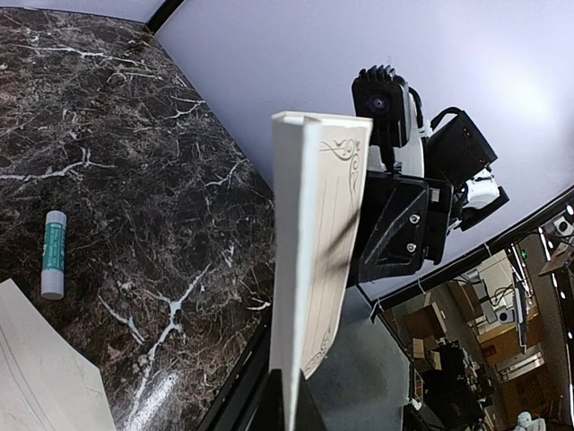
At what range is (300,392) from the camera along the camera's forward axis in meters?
0.075

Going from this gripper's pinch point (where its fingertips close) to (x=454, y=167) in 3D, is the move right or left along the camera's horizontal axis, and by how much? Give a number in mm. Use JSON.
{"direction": "right", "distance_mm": 157}

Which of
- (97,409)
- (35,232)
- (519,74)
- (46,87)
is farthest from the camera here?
(519,74)

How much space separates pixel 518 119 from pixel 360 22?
42.7 cm

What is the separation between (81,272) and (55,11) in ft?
1.755

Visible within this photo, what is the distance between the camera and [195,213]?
0.470 meters

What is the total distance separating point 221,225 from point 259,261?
3.68 inches

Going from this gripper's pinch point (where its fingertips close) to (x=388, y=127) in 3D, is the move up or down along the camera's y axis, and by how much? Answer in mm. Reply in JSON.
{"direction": "up", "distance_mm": 115}

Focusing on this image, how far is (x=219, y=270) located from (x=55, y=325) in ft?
0.837

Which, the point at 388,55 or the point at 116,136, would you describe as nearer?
the point at 116,136

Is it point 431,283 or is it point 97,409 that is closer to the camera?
point 97,409

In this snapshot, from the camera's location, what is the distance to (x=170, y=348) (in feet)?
1.032

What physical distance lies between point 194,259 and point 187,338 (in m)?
0.115

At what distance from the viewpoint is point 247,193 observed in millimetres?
621

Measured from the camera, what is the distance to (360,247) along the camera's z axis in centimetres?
22.7

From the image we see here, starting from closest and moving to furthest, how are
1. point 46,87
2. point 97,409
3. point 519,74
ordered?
point 97,409
point 46,87
point 519,74

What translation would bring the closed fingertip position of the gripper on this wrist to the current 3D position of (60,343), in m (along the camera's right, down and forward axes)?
(-0.188, 0.053, 0.107)

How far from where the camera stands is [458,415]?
8.814 ft

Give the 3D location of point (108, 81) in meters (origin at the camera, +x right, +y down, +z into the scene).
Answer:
(-0.300, -0.238, 0.449)

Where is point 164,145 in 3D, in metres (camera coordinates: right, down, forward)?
(-0.196, -0.122, 0.492)

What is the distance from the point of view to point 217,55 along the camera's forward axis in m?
0.713

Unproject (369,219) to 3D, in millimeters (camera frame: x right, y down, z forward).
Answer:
(68, 2, 224)

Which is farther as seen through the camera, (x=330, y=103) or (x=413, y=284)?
(x=413, y=284)

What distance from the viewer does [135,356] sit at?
0.907 ft

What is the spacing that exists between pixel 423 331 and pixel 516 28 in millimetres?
3540

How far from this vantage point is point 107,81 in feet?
1.459

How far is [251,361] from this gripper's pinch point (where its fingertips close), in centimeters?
34.1
